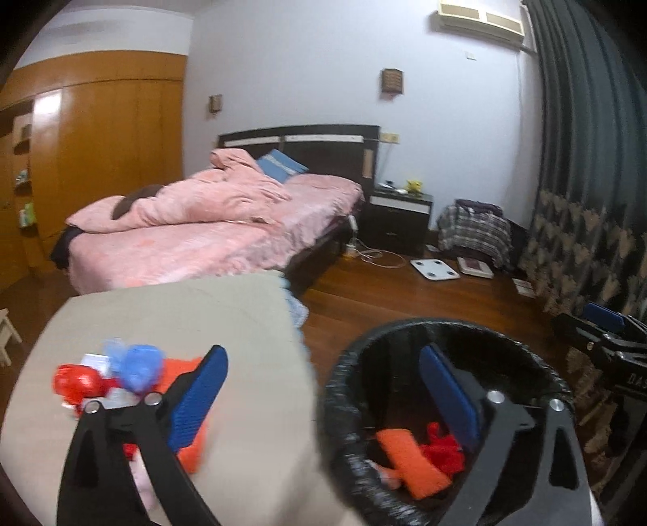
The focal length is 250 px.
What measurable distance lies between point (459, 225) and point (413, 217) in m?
0.381

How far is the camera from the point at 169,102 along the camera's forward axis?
2275 millimetres

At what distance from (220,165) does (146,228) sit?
0.721 metres

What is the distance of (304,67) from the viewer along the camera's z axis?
1.813m

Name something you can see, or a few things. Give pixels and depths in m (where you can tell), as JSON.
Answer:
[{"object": "beige table", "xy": [182, 320], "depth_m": 0.370}, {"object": "red wad", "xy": [77, 380]}]

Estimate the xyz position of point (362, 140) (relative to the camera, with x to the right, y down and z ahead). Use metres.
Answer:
(0.338, -1.184, 1.922)

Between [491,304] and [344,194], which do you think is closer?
[491,304]

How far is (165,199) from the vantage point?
3.236 ft

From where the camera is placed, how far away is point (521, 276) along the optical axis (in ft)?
5.169

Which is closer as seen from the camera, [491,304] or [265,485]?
[265,485]

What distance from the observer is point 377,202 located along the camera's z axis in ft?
5.956

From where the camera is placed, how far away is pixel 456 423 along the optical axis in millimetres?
68

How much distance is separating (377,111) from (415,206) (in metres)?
0.959

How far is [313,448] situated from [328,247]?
4.493 feet

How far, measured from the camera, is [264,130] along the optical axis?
88.35 inches

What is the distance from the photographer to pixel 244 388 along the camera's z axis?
0.883 ft

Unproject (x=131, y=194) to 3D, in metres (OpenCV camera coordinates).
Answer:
(-1.125, -0.480, 1.068)

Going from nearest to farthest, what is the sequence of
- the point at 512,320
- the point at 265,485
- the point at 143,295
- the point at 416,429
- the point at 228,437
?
the point at 265,485 → the point at 228,437 → the point at 416,429 → the point at 143,295 → the point at 512,320
